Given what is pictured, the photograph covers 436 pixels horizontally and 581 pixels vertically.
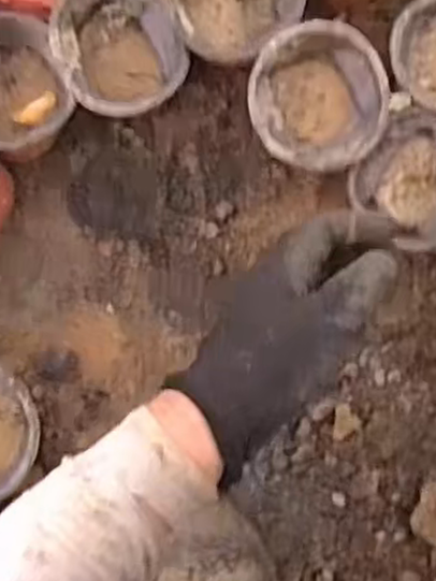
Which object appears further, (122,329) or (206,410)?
(122,329)

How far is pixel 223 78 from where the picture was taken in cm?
63.2

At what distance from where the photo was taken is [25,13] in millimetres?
604

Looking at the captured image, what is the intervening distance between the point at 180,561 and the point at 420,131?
1.147ft

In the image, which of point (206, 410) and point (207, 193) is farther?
point (207, 193)

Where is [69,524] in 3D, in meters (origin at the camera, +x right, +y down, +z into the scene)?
(-0.062, 0.098, 0.330)

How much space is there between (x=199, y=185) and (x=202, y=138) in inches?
1.54

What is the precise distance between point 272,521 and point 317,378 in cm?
27.2

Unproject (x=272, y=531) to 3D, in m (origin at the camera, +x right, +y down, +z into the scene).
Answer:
(0.040, 0.179, 0.590)

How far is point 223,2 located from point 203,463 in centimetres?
39.2

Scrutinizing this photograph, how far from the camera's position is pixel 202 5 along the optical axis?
60.3cm

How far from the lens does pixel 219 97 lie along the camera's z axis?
63.6cm

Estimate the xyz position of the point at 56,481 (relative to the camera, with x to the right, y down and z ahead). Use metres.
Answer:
(-0.071, 0.084, 0.349)

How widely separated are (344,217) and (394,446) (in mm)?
250

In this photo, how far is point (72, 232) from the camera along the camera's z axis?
0.625 meters

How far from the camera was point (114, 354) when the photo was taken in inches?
24.38

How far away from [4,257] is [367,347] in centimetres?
28.8

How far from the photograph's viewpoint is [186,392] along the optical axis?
0.351 meters

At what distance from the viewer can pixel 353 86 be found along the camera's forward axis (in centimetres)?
58.9

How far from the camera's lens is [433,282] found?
0.607 m
